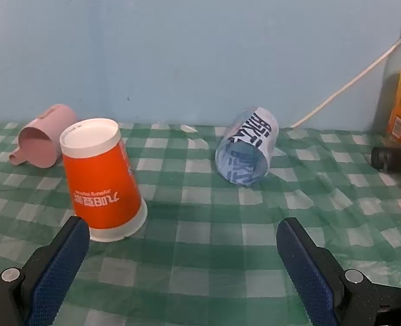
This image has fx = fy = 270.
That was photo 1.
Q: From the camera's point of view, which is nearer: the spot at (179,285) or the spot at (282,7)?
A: The closer one is the spot at (179,285).
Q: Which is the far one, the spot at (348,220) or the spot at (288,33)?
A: The spot at (288,33) is further away.
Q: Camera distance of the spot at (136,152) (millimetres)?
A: Roughly 405 millimetres.
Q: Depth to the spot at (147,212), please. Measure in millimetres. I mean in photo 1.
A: Roughly 301 millimetres from the viewpoint.
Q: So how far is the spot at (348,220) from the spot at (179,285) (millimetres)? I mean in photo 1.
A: Just about 210 millimetres.
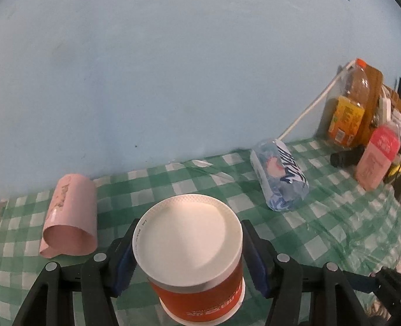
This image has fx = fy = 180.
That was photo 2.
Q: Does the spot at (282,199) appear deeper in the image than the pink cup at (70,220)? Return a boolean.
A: True
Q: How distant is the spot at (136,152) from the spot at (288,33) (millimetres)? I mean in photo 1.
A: It's about 309 millimetres.
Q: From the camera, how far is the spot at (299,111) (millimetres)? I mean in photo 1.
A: Looks like 454 millimetres.
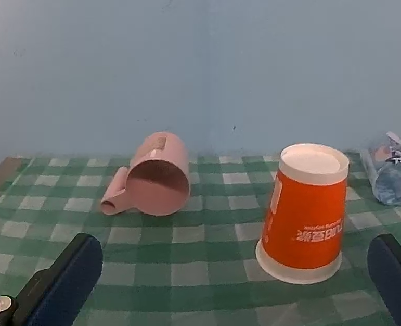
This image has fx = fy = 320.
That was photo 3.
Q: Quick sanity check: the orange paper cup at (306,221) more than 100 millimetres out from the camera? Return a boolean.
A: True
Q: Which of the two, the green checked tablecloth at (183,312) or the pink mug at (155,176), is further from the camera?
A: I'd go with the pink mug.
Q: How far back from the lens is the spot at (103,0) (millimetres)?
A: It's roughly 406 millimetres from the lens.
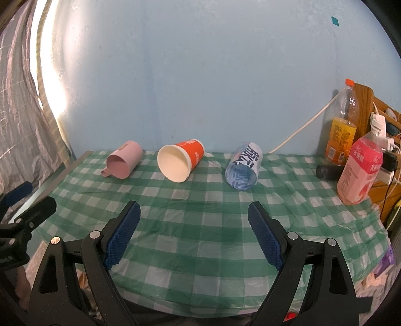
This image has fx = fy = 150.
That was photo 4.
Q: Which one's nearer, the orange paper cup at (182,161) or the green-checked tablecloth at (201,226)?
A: It looks like the green-checked tablecloth is nearer.
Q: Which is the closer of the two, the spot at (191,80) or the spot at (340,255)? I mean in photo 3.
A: The spot at (340,255) is nearer the lens.
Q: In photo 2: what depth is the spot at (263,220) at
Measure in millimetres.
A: The depth is 242 millimetres.
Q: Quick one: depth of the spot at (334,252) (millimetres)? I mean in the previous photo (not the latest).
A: Its depth is about 267 millimetres.
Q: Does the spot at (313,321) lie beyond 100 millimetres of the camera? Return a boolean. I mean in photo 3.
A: True
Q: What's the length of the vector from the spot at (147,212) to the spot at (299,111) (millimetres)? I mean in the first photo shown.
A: ~321 millimetres
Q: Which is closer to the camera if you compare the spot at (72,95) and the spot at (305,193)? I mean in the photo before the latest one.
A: The spot at (305,193), it seems.
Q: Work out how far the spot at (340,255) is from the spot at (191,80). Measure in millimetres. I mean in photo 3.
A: It comes to 315 millimetres.
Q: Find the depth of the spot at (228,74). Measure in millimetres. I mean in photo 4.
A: Its depth is about 344 millimetres.
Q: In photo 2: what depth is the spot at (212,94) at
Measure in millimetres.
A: 285 millimetres, roughly.
